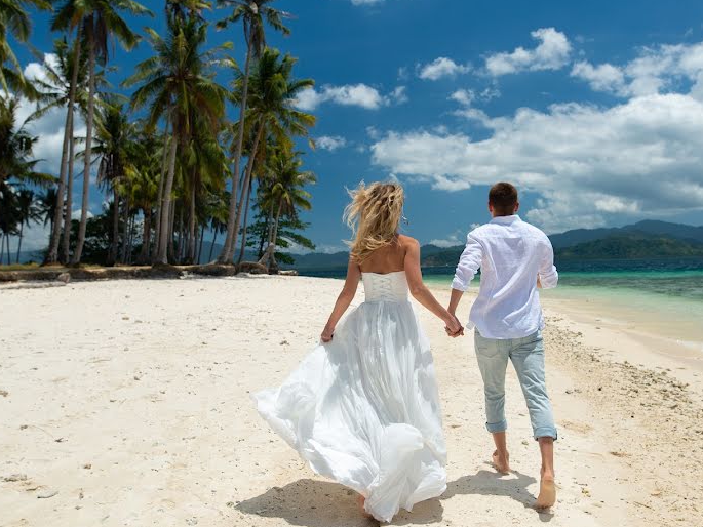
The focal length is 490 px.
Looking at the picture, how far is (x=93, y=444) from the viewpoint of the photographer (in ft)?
13.9

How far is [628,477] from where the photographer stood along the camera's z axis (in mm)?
3978

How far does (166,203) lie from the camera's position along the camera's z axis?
25.0 metres

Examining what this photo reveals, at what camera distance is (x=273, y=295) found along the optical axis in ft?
51.0

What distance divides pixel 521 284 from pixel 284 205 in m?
40.8

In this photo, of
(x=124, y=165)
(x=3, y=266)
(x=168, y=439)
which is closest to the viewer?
(x=168, y=439)

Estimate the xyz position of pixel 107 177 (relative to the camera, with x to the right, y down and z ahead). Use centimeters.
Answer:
(-1755, -620, 3593)

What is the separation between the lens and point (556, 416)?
5.45 m

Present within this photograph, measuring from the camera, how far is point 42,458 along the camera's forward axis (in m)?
3.94

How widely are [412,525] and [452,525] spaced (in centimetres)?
26

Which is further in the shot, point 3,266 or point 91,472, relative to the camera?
point 3,266

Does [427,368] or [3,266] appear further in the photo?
[3,266]

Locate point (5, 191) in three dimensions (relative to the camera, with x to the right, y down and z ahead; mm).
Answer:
(-25826, -5443, 37570)

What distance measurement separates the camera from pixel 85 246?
48.7m

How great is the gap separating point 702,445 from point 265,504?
4.17 meters

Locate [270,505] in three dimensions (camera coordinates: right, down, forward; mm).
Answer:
(-551, 1659, 3441)

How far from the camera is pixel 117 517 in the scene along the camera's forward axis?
318 cm

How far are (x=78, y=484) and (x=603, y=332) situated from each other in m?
12.3

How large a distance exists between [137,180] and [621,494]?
38.2 meters

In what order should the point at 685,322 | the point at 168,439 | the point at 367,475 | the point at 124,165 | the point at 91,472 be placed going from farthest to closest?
1. the point at 124,165
2. the point at 685,322
3. the point at 168,439
4. the point at 91,472
5. the point at 367,475

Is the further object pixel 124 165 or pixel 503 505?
pixel 124 165

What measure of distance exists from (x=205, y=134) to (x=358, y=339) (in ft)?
98.7

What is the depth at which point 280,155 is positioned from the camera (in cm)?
4163
